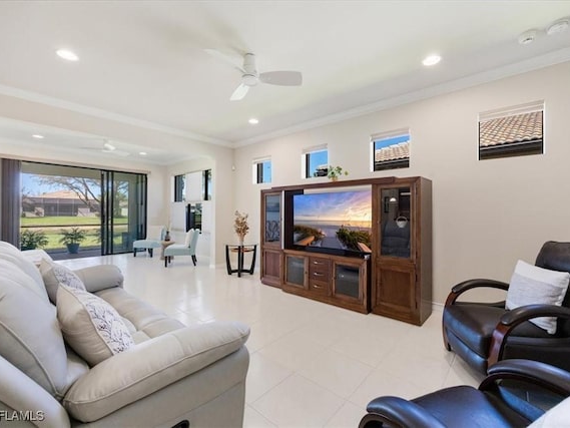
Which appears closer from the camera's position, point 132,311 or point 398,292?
point 132,311

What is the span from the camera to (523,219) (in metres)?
2.61

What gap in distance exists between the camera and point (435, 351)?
7.42ft

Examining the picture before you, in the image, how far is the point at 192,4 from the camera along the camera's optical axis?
6.59 ft

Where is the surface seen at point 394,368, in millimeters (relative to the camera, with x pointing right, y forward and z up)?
(875, 2036, -1231)

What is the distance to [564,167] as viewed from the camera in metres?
2.41

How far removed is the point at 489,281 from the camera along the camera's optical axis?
2.24 m

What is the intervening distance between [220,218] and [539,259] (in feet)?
16.8

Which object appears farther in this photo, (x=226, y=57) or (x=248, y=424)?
(x=226, y=57)

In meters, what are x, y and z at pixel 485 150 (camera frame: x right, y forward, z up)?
(2.30, 2.88, 0.72)

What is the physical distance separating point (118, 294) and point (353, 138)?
3506mm

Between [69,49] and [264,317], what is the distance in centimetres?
339

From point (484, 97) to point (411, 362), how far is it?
114 inches

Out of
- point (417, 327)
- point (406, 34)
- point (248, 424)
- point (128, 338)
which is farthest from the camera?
point (417, 327)

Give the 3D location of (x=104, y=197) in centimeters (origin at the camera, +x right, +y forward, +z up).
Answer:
(-490, 731, 44)

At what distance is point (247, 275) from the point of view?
519cm

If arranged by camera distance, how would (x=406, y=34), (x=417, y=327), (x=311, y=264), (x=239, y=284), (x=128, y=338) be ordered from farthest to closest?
(x=239, y=284), (x=311, y=264), (x=417, y=327), (x=406, y=34), (x=128, y=338)

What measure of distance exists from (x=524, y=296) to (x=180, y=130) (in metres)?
5.44

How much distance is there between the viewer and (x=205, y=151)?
218 inches

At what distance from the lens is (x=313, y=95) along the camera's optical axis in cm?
348

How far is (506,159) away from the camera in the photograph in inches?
107

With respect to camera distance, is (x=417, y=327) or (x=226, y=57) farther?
(x=417, y=327)

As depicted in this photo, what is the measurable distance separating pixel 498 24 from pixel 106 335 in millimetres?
3415
